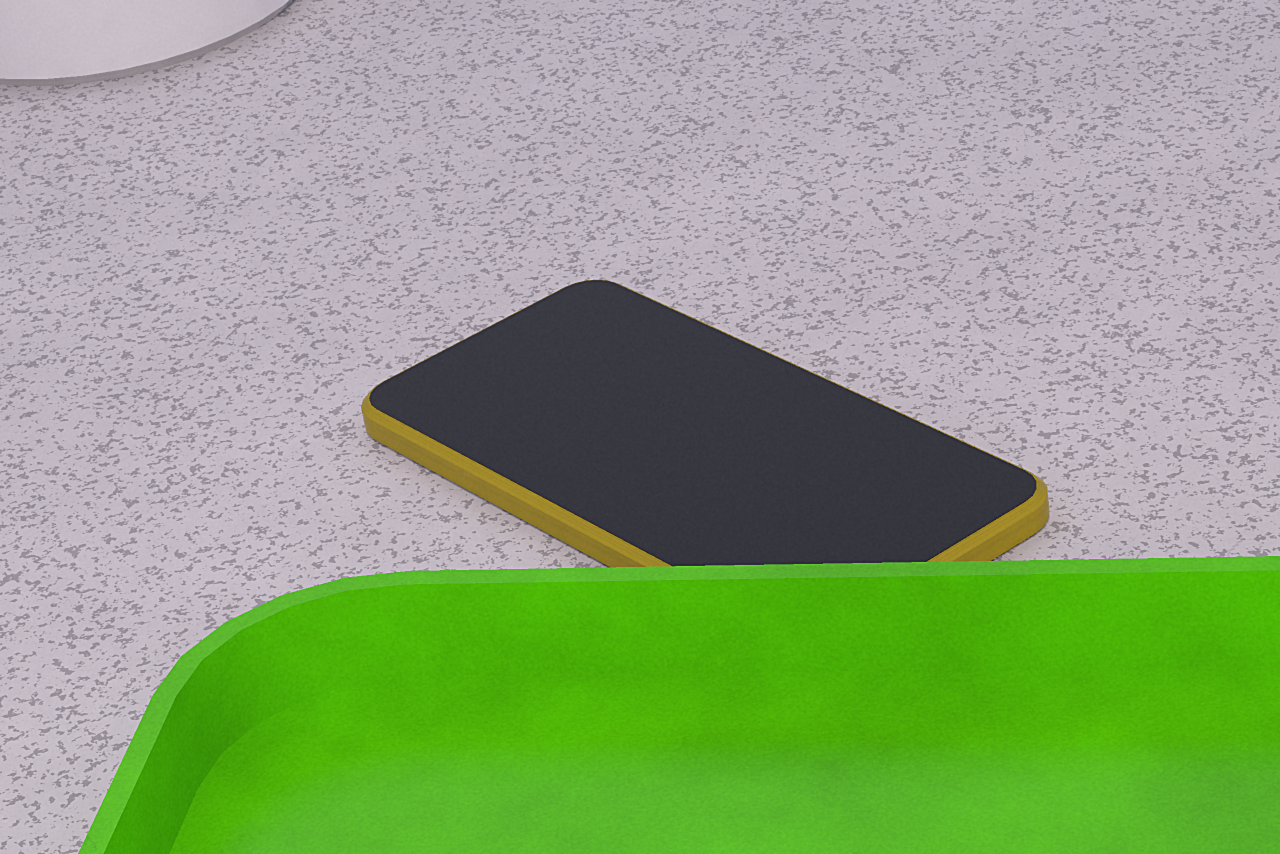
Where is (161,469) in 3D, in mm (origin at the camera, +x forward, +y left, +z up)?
(800, 102, -9)

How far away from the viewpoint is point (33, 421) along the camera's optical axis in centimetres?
82.5

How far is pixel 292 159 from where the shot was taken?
921 mm

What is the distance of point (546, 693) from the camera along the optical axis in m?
0.704

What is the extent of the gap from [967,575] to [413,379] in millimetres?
166

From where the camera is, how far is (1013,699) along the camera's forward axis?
0.683 m

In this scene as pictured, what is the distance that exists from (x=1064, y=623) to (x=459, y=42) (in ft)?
1.106

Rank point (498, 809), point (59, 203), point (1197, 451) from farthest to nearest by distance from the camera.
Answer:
point (59, 203) > point (1197, 451) > point (498, 809)

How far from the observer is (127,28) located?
0.965m

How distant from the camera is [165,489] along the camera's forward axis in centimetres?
79.3

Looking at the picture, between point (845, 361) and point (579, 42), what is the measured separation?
18.7cm

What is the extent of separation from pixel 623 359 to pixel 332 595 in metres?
0.117

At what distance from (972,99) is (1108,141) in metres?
0.042

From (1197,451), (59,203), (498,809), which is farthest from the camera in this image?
(59,203)

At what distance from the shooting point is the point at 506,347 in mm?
809

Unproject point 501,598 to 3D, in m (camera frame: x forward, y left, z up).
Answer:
(0.702, 0.026, -0.032)

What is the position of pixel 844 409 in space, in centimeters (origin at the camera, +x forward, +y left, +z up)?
(76.8, -4.2, 0.4)

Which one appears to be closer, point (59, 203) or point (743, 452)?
point (743, 452)

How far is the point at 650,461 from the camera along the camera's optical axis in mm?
761

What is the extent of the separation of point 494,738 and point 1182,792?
0.128m

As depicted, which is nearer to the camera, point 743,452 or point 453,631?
point 453,631

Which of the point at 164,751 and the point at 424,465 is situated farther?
the point at 424,465

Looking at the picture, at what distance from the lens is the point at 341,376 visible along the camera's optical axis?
0.824 meters
